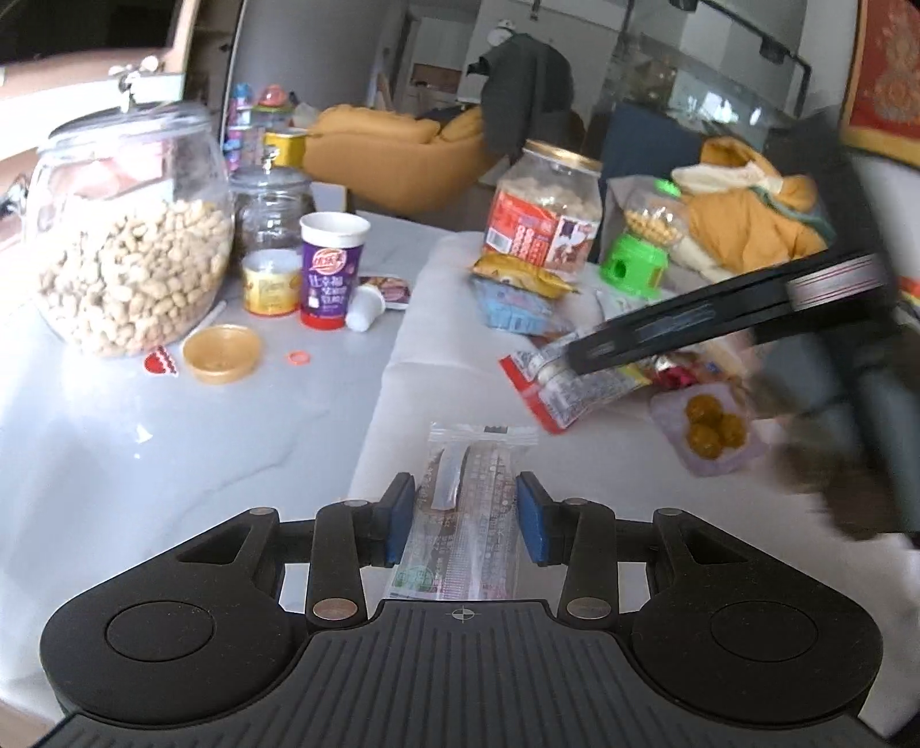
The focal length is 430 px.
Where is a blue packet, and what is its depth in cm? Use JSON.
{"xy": [512, 305], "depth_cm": 33.0}
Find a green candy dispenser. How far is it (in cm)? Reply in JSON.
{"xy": [644, 248], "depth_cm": 47.2}
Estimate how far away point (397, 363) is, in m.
0.264
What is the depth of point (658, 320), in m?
0.161
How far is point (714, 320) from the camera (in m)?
0.143
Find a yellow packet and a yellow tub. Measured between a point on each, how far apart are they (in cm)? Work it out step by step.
Yellow packet: at (524, 271), depth: about 36.1 cm
Yellow tub: at (271, 282), depth: about 45.8 cm
Difference in the image plane: about 27.6 cm
Depth difference = 45.8 - 36.1 = 9.7 cm
Straight-line distance = sqrt(difference in the image plane^2 + depth difference^2) = sqrt(27.6^2 + 9.7^2) = 29.3 cm
